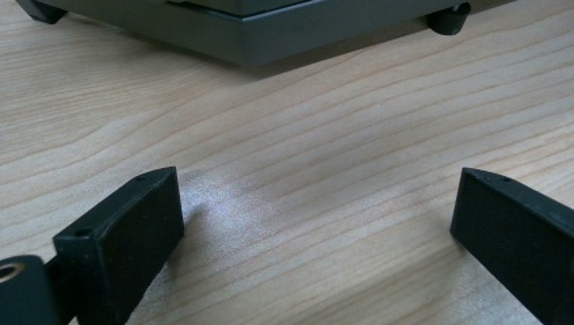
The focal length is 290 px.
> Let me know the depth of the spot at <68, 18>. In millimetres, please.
About 124 millimetres
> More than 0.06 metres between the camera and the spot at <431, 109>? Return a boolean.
True
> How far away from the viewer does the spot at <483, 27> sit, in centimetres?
About 12.2 centimetres
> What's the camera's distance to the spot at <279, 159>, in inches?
About 3.7 inches
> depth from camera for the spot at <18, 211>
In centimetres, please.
About 8.5 centimetres
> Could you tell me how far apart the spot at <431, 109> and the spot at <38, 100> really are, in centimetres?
About 13.9 centimetres
